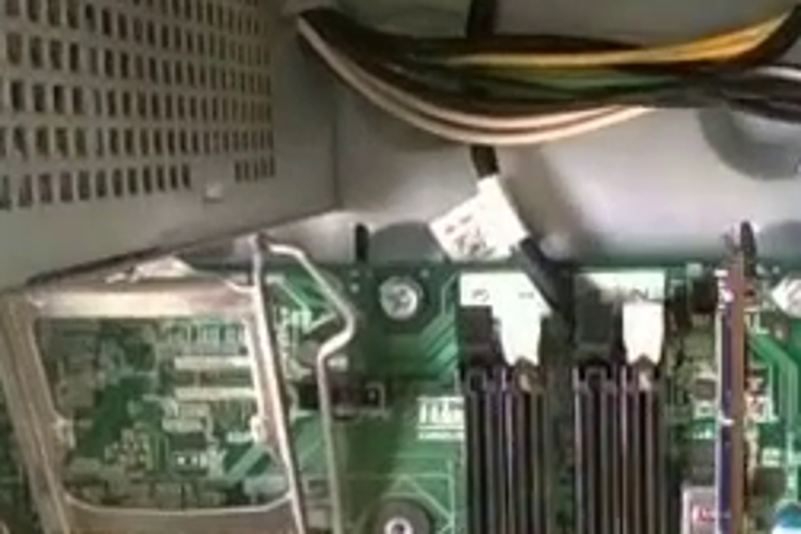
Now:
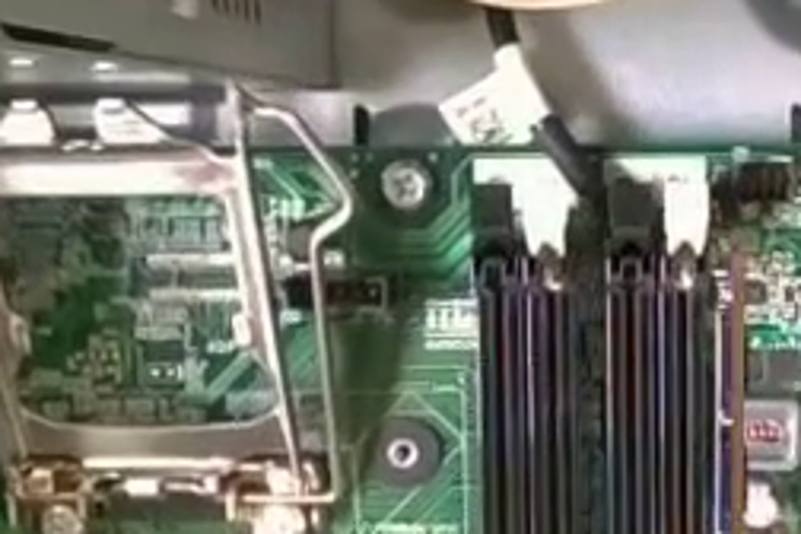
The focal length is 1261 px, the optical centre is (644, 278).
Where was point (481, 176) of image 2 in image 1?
[466, 293]
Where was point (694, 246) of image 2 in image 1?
[651, 357]
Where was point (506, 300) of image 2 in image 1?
[488, 401]
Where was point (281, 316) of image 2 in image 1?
[291, 412]
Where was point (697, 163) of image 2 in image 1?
[657, 277]
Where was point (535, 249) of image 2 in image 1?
[512, 361]
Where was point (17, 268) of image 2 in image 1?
[60, 370]
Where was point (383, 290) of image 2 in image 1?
[380, 394]
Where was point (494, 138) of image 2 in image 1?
[478, 252]
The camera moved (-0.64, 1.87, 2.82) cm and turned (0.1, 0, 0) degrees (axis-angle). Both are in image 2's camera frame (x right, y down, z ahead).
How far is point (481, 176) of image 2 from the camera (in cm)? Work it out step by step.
Same point in image 1: (466, 293)
Lens distortion: small
With the camera's turn undone = (466, 293) rotated by (-0.1, 0, 0) degrees = (466, 295)
Shift in y = 295 - 176 = 119 px
Pixels from centre = 295 - 278 = 17 px
Depth = (focal length · move down - pixels from centre · move ahead) / shift = (1261 · 1.87 - 17 · 2.82) / 119 = (2358.07 - 47.94) / 119 = 2310.13 / 119 = 19.4 cm
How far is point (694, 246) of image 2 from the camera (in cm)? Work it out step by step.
Same point in image 1: (651, 357)
Lens distortion: small
With the camera's turn undone = (651, 357) rotated by (-0.1, 0, 0) degrees = (651, 359)
Shift in y = 359 - 246 = 113 px
Pixels from centre = 359 - 278 = 81 px
Depth = (focal length · move down - pixels from centre · move ahead) / shift = (1261 · 1.87 - 81 · 2.82) / 113 = (2358.07 - 228.42) / 113 = 2129.65 / 113 = 18.8 cm
